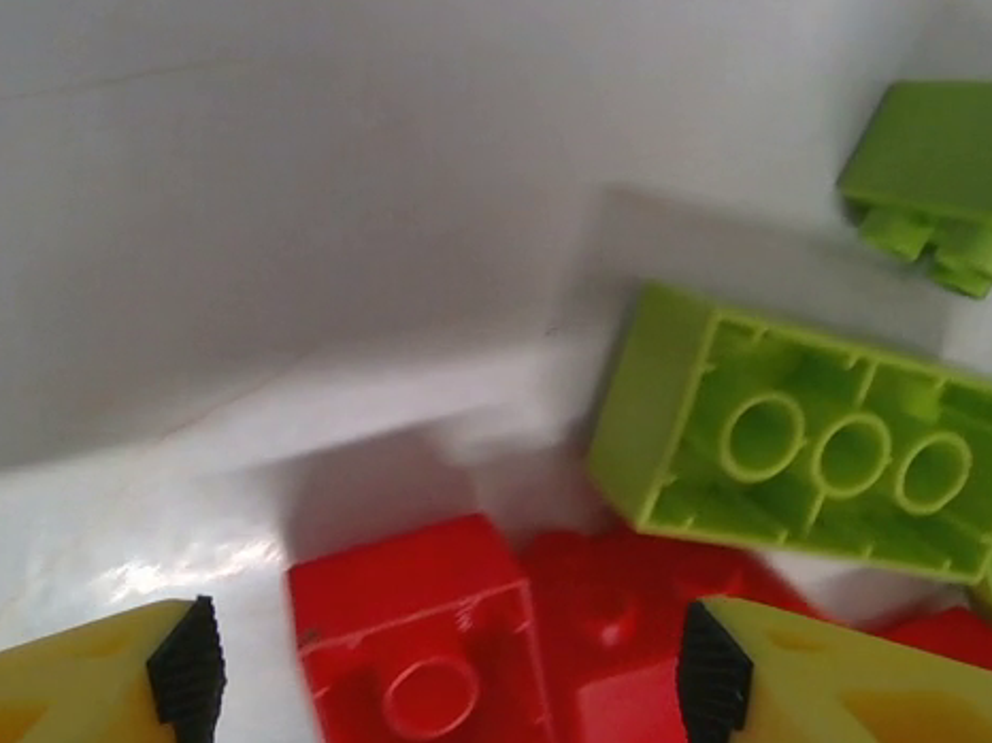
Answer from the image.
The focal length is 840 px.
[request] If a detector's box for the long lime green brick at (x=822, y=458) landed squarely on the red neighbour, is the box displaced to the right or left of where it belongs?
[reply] Left.
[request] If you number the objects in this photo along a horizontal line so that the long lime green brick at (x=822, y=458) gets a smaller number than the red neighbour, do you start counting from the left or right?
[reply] Right.
